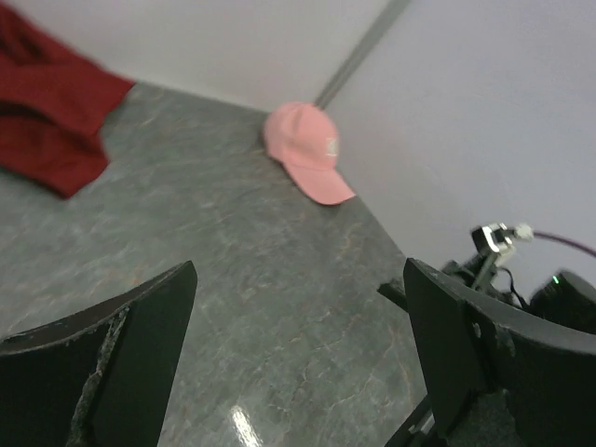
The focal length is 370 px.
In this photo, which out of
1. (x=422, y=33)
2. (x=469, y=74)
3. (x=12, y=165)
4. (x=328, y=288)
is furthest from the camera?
(x=422, y=33)

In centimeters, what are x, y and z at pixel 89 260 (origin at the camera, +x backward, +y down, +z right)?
(-37.6, 3.7, -22.2)

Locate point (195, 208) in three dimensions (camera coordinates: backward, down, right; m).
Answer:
(-0.526, -0.024, -0.156)

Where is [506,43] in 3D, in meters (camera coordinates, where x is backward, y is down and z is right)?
(-0.732, -0.368, 0.411)

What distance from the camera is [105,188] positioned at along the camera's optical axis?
0.451 metres

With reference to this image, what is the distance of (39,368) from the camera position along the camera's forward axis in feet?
0.202

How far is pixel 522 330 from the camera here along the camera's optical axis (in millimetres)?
82

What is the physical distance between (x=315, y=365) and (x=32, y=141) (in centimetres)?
42.0

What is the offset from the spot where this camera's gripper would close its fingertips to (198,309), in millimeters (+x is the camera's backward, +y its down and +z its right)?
(-268, 78, -118)

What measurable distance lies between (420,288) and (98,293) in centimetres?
33.7

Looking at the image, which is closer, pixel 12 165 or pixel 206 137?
pixel 12 165

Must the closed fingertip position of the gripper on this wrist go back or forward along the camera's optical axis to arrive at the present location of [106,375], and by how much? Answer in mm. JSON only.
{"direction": "back", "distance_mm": 67}

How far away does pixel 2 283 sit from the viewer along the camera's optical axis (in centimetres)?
31.4

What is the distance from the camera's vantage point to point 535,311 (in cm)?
42.2

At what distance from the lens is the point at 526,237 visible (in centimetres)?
47.0

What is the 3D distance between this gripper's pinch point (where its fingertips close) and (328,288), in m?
0.450

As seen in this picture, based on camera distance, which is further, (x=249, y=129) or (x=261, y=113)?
(x=261, y=113)

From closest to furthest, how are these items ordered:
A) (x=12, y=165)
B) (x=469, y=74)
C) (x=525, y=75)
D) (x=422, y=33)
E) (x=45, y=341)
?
(x=45, y=341), (x=12, y=165), (x=525, y=75), (x=469, y=74), (x=422, y=33)

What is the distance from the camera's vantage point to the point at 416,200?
86.2 cm

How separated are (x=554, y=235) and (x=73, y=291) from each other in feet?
2.598

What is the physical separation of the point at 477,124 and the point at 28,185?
79.0 cm

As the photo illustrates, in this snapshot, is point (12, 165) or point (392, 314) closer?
point (12, 165)

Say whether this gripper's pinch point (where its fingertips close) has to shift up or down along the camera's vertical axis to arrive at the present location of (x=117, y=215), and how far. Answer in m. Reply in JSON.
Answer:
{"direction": "up", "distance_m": 0.030}

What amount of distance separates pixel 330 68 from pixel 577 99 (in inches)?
21.48

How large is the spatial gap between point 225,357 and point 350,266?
33.1 cm

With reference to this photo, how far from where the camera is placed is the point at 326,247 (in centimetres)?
66.8

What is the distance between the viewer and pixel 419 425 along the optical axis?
1.668 feet
